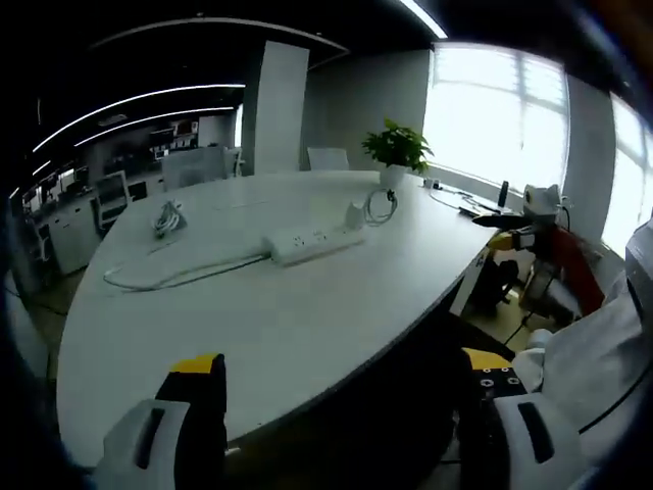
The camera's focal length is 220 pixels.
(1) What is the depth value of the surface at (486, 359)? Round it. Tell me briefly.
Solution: Around 7 centimeters.
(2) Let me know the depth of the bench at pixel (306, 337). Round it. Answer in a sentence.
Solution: I'd say 22 centimeters.
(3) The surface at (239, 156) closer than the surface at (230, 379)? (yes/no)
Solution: no
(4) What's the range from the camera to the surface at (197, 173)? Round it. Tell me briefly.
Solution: Around 110 centimeters.
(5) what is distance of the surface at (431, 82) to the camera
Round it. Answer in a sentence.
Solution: It's about 174 centimeters away.
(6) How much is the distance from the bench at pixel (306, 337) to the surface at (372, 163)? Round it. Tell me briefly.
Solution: 293 centimeters or so.
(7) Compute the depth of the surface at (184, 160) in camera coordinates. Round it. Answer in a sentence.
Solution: Its depth is about 102 centimeters.
